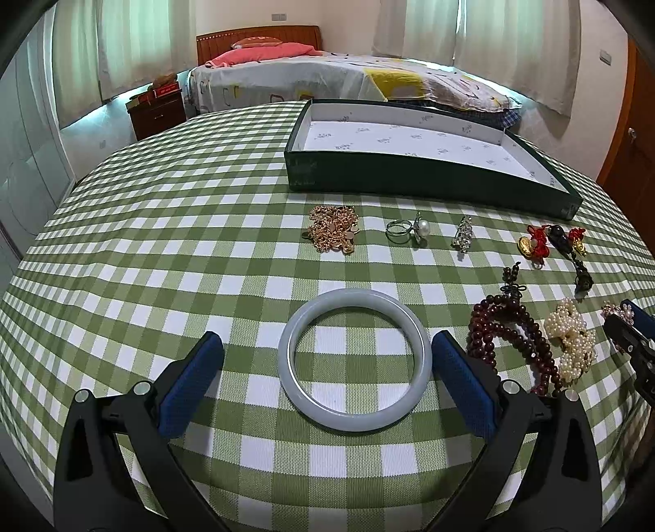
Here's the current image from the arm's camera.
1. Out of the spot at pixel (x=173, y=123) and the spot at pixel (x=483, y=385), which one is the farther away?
It would be the spot at pixel (x=173, y=123).
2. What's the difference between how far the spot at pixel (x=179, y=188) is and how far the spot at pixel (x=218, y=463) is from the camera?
by 14.1 cm
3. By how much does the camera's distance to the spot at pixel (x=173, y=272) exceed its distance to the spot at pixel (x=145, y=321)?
2.5 cm farther.
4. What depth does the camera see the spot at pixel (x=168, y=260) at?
The camera is 15.0 cm from the spot at pixel (x=168, y=260).
